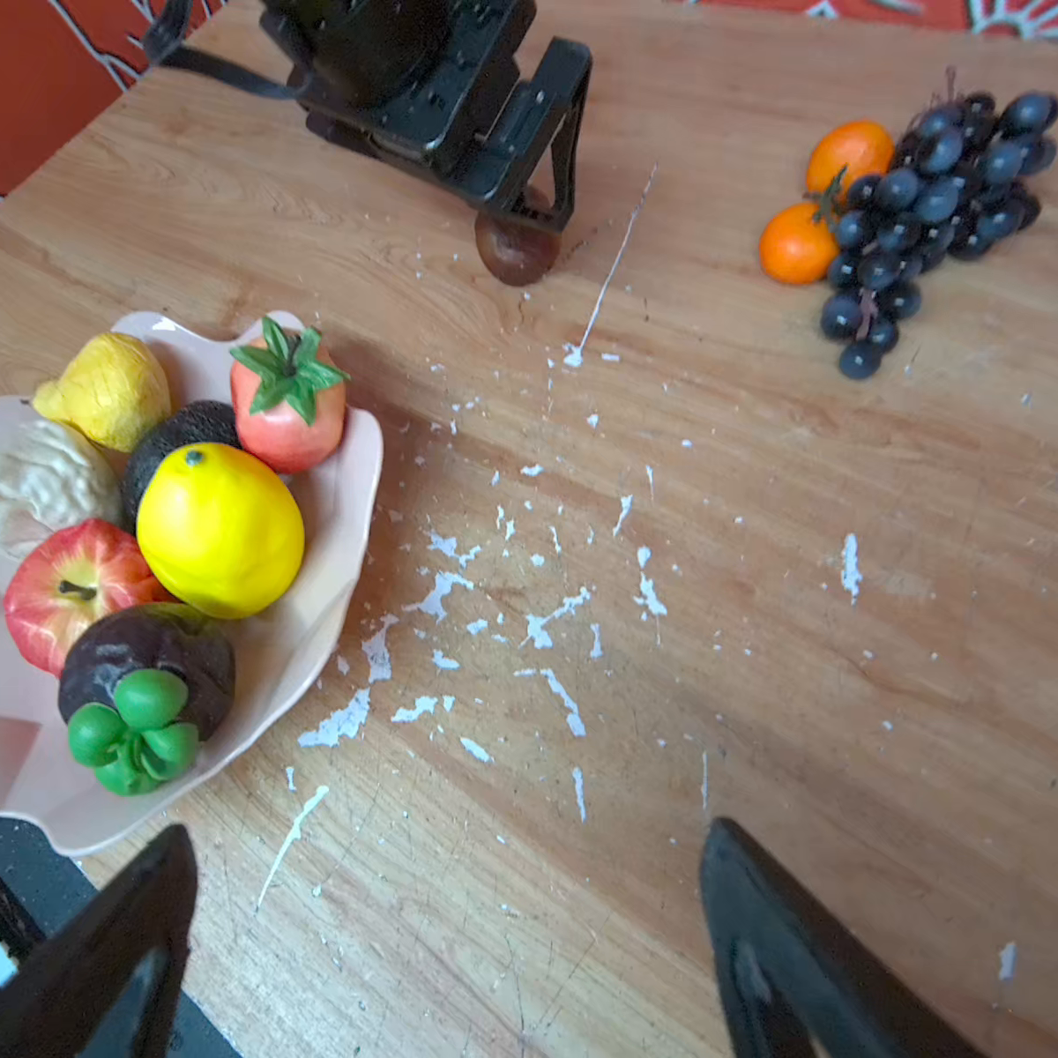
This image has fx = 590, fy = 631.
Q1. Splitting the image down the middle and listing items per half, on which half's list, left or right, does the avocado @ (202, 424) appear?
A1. Left

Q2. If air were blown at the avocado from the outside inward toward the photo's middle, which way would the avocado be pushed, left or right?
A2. Right

